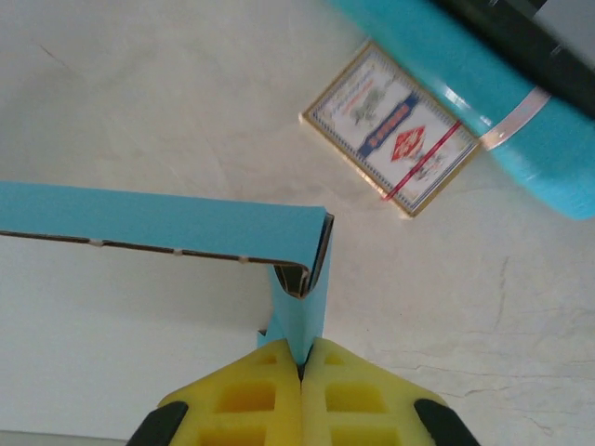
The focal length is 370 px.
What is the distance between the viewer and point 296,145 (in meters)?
0.229

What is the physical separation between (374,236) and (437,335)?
0.245ft

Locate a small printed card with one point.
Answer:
(391, 129)

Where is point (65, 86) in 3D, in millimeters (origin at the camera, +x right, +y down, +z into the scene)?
(-148, -90, 236)

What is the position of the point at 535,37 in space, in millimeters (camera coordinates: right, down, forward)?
(119, -92, 179)

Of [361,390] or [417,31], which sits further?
[417,31]

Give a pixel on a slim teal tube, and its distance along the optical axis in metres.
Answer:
[483, 89], 0.188 metres

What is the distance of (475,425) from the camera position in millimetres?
230

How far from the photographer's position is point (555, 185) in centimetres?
18.5

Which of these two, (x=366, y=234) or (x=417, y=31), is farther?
(x=366, y=234)

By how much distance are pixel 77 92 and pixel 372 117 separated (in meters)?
0.189

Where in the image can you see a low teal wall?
[158, 223]

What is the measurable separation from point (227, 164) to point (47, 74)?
0.436 ft

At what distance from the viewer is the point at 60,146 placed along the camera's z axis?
23.8 cm

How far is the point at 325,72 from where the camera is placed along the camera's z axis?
225mm

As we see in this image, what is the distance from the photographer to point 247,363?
0.078m

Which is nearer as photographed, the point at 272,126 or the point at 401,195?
the point at 401,195

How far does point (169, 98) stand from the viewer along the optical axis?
9.14 inches

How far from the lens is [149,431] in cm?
5.6
